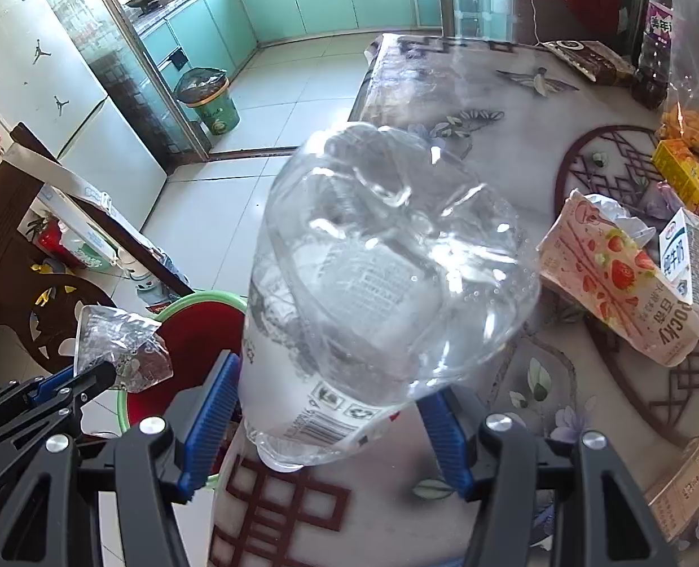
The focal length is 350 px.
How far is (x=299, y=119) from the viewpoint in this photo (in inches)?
65.07

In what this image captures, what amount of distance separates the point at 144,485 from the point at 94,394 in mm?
166

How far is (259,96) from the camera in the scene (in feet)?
6.144

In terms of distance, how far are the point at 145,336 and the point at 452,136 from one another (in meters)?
0.369

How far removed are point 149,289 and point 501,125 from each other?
66.1 centimetres

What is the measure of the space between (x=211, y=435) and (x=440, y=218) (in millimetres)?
81

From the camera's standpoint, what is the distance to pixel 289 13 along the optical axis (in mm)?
1989

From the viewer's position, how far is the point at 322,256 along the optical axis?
0.074 meters

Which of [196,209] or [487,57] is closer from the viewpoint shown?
[487,57]

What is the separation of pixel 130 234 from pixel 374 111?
1.427ft

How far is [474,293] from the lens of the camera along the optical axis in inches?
2.87

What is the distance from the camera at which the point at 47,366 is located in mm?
364

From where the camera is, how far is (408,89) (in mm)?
424

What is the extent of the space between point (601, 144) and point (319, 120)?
1.518 meters

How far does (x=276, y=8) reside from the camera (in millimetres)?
1947

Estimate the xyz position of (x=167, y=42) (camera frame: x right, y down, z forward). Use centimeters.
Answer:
(-99.8, -134.7, 139.6)

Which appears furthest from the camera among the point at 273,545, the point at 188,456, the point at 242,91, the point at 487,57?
the point at 242,91

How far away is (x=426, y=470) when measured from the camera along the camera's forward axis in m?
0.222

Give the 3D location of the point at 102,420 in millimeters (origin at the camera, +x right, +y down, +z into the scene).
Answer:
(-992, 581, 1075)

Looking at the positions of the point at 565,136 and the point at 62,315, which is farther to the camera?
the point at 62,315

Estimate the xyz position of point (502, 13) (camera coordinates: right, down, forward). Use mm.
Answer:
(506, -840, 767)

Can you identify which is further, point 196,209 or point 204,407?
point 196,209

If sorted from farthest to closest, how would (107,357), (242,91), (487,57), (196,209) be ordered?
(242,91), (196,209), (487,57), (107,357)
